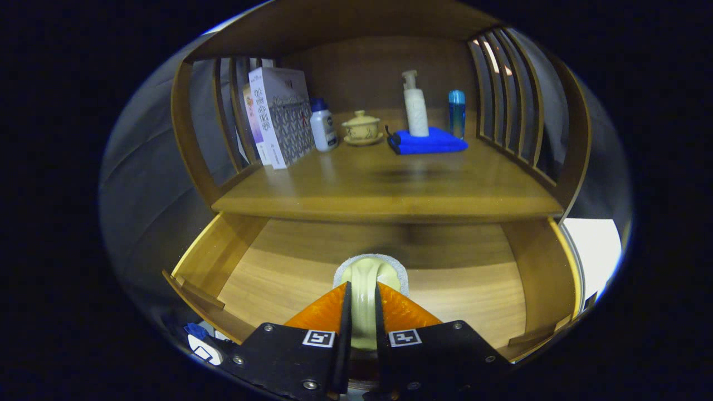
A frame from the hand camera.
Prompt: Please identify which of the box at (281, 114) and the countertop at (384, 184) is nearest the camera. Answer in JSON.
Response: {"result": "countertop"}

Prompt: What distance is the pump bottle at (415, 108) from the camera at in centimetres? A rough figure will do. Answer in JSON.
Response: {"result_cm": 31}

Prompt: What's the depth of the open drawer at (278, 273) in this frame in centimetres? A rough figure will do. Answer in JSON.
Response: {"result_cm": 24}

